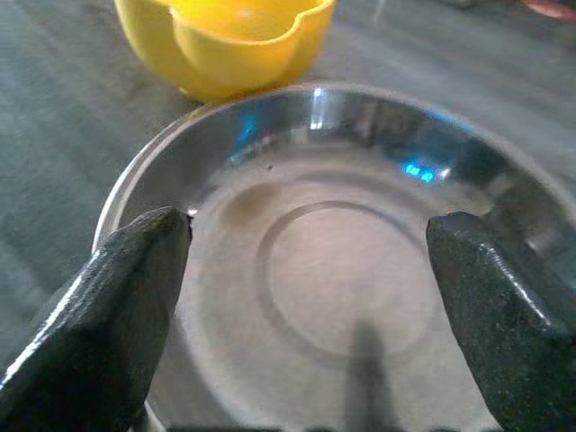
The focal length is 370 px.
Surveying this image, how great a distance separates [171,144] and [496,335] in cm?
12.8

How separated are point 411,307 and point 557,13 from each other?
428 mm

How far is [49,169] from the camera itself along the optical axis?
0.159 meters

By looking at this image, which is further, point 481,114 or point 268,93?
point 481,114

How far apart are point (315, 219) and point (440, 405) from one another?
0.081m

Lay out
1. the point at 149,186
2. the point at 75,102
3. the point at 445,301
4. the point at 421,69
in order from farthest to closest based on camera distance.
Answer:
1. the point at 421,69
2. the point at 75,102
3. the point at 149,186
4. the point at 445,301

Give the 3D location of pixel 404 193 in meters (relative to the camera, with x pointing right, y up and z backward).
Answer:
(0.056, 0.008, -0.170)

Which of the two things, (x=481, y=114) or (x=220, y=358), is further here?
(x=481, y=114)

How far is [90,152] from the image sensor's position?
0.167 m

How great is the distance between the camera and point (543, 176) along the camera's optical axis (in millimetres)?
201

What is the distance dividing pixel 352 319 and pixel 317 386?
2.5cm

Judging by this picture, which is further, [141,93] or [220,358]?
[141,93]

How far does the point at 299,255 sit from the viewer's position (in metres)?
0.144

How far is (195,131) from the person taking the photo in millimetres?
154

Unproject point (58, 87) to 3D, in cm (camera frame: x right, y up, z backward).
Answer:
(-12.3, 6.7, -19.7)

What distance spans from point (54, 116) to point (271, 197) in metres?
0.118

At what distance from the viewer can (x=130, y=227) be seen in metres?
0.080

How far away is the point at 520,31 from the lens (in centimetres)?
34.3

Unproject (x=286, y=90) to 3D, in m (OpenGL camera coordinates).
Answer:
(0.001, 0.054, -0.162)

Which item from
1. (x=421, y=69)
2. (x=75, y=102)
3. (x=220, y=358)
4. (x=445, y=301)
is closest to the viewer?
(x=445, y=301)

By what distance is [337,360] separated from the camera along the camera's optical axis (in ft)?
0.394

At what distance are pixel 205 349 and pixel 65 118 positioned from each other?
0.457 ft

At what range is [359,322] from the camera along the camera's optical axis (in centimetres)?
12.8
